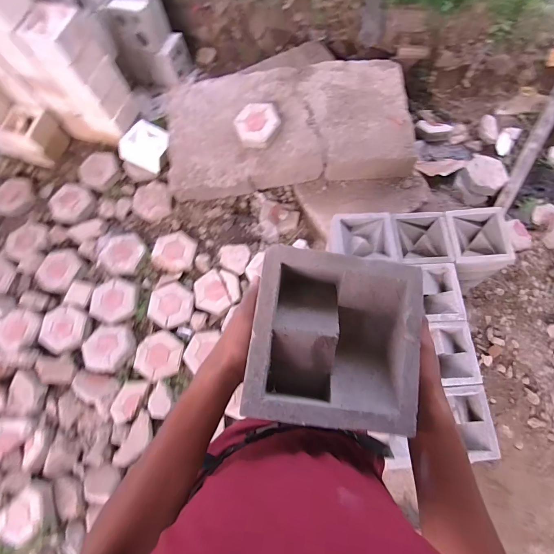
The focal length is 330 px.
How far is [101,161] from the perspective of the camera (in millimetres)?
1877

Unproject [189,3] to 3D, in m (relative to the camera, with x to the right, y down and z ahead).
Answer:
(-0.519, -1.648, 2.092)

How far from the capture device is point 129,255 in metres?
1.655

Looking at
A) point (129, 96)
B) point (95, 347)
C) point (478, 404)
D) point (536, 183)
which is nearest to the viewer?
point (478, 404)

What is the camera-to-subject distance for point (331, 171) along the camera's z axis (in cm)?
161.2

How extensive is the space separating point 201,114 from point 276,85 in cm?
42.5

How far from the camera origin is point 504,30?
1644 millimetres

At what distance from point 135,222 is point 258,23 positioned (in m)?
1.422

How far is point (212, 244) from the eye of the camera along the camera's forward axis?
1710mm

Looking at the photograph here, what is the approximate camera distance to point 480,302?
4.901 feet

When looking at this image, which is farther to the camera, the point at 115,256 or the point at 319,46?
the point at 319,46

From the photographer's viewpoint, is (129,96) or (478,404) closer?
(478,404)

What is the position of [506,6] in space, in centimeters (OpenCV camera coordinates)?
(112.9, -131.6, 159.6)

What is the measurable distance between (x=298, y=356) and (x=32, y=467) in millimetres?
1442

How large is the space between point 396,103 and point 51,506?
2.251 meters

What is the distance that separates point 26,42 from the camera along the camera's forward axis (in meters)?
1.471

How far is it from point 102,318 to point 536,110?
2.483 metres

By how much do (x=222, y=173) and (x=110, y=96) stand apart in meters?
0.730

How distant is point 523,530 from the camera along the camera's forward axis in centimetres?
115.5

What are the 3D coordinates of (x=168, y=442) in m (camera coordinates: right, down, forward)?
(-0.116, 0.180, 0.352)

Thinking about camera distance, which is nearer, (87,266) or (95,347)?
(95,347)

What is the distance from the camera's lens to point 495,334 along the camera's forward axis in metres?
1.446

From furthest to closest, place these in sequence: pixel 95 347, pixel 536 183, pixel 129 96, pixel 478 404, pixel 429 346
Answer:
pixel 129 96 → pixel 536 183 → pixel 95 347 → pixel 478 404 → pixel 429 346
